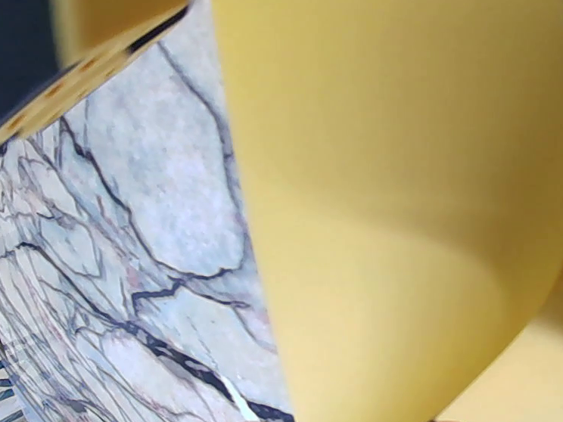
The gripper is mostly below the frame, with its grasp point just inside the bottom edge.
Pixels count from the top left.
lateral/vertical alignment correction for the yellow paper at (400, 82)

Right 8 millimetres, up 45 millimetres

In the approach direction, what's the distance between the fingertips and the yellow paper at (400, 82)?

55 millimetres

